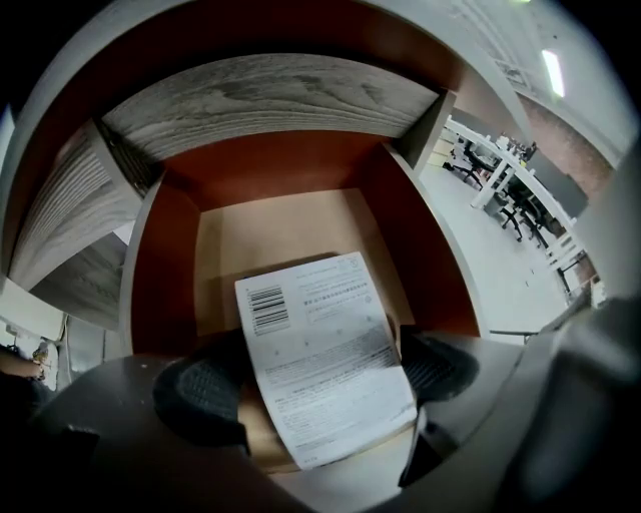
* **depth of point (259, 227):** 13 centimetres.
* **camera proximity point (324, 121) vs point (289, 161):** Point (324, 121).
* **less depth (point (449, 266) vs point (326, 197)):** Point (449, 266).
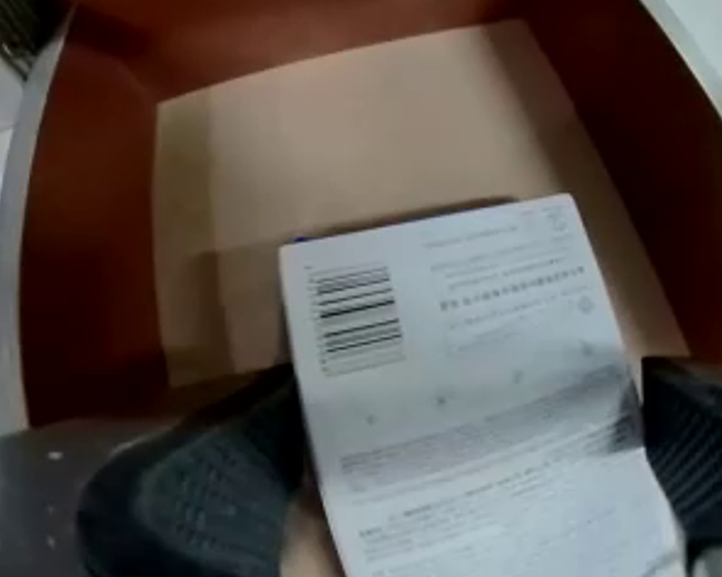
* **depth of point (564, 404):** 8 centimetres.
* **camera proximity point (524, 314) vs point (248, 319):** Point (524, 314).
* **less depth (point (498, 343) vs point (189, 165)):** Point (498, 343).
